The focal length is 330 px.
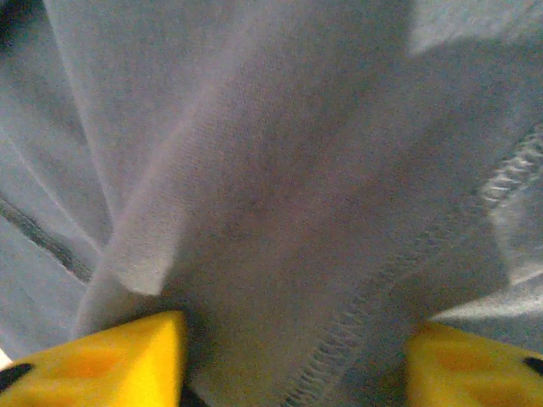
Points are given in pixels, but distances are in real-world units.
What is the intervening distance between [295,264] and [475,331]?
4.7 cm

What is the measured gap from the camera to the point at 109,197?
116 mm

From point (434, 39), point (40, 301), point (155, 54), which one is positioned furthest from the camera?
point (40, 301)

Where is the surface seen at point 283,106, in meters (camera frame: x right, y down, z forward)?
(0.003, -0.022, 0.077)

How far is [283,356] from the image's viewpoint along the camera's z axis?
0.306 ft

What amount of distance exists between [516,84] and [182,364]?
10.4cm

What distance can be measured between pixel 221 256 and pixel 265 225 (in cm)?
1.5

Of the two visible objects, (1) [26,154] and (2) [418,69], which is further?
(1) [26,154]

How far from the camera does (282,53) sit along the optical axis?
0.074 m

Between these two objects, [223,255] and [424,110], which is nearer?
[424,110]

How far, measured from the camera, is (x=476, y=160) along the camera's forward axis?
0.071 metres

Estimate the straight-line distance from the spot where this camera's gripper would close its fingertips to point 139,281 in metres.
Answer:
0.041

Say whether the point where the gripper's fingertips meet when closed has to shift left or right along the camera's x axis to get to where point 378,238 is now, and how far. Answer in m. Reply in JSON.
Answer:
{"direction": "right", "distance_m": 0.024}

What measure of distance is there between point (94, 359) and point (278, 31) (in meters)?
0.083

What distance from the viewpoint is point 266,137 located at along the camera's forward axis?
80 millimetres

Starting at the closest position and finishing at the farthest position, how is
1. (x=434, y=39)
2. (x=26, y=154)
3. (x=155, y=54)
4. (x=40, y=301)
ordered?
(x=434, y=39)
(x=155, y=54)
(x=26, y=154)
(x=40, y=301)

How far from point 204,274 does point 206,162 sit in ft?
0.106

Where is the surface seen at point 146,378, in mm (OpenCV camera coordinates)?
(-26, 36, 68)

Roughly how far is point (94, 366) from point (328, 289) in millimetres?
57

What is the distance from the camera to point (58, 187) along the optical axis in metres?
0.124

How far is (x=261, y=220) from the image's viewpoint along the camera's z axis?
0.089 m

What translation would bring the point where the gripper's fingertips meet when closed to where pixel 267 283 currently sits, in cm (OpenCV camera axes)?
(-0.3, -1.2, 0.0)

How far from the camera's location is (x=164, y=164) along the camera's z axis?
8.8 cm

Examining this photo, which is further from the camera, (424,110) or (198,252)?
(198,252)

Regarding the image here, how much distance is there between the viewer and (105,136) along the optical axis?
106 mm

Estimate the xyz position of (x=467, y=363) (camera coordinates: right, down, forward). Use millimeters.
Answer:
(42, 34, 71)

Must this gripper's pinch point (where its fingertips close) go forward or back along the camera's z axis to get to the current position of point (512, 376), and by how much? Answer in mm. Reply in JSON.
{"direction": "back", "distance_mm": 35}
